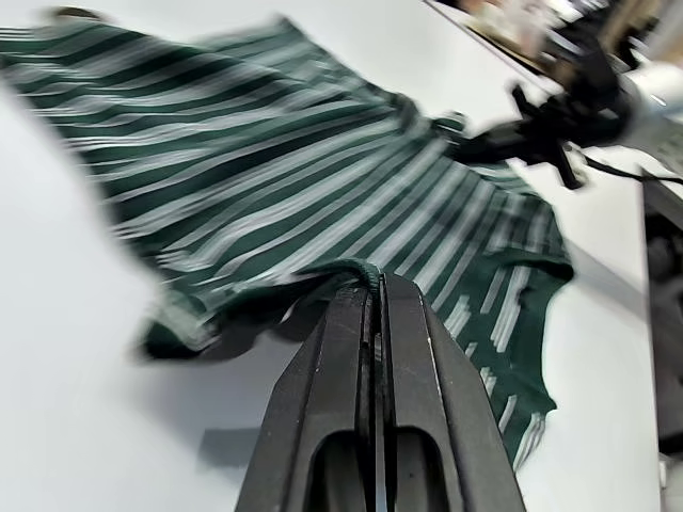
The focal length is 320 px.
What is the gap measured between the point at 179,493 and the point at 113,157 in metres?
0.197

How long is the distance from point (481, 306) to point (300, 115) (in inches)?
9.40

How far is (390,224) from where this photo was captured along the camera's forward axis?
269 mm

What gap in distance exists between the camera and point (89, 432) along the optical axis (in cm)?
13.6

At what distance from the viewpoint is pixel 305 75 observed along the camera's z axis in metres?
0.354

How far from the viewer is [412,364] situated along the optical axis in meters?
0.062

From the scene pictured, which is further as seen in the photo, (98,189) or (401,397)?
(98,189)

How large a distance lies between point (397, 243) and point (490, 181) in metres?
0.196

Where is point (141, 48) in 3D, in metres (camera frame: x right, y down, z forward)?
(-0.172, -0.190, 0.271)

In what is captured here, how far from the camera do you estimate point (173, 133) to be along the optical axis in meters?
0.240

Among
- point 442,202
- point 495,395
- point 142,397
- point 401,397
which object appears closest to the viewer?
point 401,397

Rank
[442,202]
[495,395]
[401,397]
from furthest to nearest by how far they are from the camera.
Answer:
1. [442,202]
2. [495,395]
3. [401,397]

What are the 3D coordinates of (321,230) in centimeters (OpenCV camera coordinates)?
(-1.8, -3.2, 23.6)

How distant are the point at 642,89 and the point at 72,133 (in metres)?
0.435

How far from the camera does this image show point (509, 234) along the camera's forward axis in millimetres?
334

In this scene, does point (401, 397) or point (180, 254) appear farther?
point (180, 254)

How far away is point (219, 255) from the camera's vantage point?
19.7 centimetres

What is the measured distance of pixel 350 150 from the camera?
0.313 metres

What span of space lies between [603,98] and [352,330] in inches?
12.80

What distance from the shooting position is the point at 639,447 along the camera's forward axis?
9.37 inches

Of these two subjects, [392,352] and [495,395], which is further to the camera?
[495,395]

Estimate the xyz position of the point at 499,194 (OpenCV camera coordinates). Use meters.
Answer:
(0.177, -0.092, 0.372)

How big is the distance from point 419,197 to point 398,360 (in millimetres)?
274
